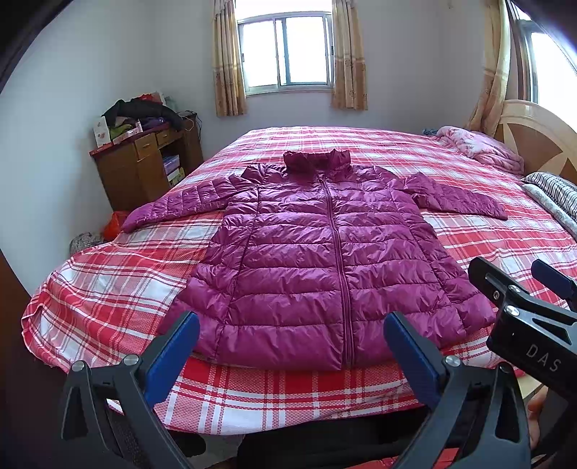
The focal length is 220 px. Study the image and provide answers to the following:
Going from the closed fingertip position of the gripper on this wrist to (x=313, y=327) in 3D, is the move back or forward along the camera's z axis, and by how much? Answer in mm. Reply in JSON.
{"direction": "forward", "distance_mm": 108}

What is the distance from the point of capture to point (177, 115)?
1687 millimetres

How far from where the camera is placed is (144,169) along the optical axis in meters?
1.45

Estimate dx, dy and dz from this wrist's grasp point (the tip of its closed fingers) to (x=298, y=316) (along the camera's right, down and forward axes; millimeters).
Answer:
(10, 45, 119)

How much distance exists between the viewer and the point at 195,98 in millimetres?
1961

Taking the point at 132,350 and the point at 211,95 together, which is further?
the point at 211,95

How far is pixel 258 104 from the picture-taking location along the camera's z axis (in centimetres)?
204.0

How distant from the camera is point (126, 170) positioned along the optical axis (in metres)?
1.38

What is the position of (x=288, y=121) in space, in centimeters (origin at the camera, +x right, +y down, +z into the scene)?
(-1.6, -136.7, 213.5)

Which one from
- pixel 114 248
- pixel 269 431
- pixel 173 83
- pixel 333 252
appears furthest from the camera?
pixel 173 83

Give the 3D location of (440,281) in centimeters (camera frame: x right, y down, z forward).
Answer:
(19.0, 4.2, 23.3)

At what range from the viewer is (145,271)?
1.089 ft

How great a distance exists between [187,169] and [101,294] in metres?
2.26

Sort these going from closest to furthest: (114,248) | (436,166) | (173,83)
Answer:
(114,248) < (436,166) < (173,83)

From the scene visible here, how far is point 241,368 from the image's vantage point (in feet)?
0.79

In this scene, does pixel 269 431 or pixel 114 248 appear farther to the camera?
pixel 114 248

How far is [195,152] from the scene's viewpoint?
2202 mm

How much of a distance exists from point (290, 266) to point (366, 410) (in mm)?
220

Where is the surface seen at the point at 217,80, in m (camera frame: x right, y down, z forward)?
(-0.760, -1.748, 1.767)

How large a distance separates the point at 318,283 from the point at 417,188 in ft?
1.02

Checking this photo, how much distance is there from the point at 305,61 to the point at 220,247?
243.3cm

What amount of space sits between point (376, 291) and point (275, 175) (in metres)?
0.44

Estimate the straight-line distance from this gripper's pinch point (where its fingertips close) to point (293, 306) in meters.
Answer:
0.13

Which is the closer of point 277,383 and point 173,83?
point 277,383

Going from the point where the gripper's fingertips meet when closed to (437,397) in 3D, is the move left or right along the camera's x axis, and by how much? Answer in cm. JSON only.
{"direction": "right", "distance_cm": 5.2}

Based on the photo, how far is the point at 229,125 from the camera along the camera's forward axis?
86.03 inches

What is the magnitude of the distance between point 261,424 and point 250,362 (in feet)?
0.26
